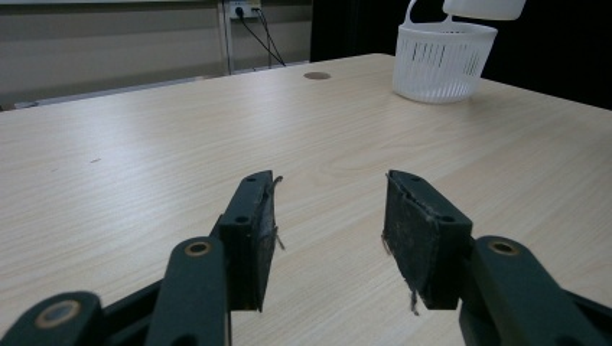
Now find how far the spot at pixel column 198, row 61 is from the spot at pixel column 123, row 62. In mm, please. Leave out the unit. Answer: 307
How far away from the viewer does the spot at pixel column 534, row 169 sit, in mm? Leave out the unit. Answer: 303
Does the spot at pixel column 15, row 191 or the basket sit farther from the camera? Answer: basket
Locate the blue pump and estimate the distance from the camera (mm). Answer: Blue pump not found.
